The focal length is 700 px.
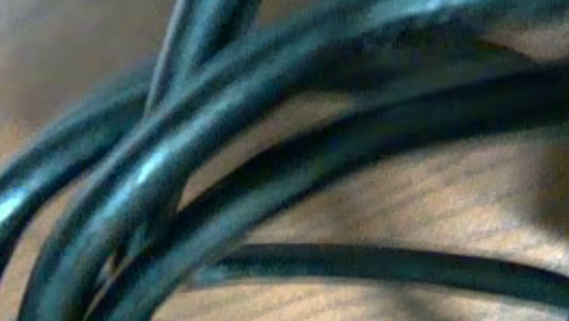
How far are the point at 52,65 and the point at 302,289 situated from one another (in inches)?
4.18

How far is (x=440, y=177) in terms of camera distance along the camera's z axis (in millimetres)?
133

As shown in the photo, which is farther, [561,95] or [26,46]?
[26,46]

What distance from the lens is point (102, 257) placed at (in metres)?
0.07

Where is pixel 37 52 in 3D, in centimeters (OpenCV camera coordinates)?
(-7.1, -3.1, 22.7)

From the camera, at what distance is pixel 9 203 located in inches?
2.72

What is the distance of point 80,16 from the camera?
207mm

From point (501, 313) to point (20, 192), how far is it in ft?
0.30

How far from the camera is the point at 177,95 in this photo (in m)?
0.06

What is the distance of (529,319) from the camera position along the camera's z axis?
4.89 inches

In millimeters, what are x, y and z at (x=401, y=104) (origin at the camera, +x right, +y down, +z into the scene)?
(10, -5, 60)

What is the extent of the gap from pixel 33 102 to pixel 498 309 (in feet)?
0.54

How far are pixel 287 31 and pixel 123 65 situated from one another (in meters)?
0.14

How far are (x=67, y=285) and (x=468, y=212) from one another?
3.27 inches

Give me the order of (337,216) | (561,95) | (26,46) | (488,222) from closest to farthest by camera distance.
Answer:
(561,95), (488,222), (337,216), (26,46)

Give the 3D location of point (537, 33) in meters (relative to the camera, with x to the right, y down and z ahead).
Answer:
(0.043, -0.022, 0.114)

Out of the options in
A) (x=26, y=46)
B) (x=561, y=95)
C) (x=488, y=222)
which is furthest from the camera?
(x=26, y=46)

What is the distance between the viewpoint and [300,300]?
0.17 meters

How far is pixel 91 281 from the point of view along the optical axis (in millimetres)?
67

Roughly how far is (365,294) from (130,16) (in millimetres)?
94

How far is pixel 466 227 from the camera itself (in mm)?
131

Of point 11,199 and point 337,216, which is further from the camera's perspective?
point 337,216

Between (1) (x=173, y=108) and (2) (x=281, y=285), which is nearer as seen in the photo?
(1) (x=173, y=108)
